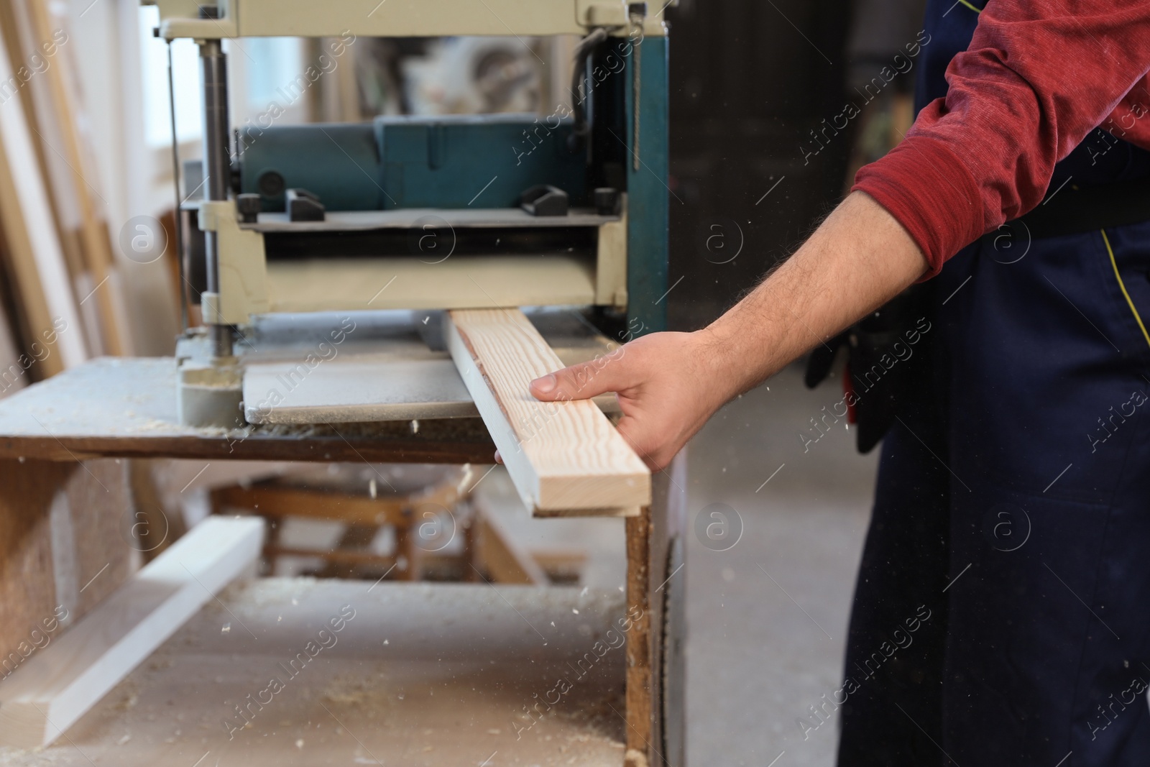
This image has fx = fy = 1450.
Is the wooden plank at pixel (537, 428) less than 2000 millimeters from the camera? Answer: yes
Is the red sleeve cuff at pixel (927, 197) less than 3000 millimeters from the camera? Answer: yes
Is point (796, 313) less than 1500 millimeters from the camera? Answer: yes
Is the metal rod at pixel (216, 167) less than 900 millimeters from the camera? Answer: no
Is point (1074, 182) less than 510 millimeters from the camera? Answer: no
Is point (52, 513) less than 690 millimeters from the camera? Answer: no
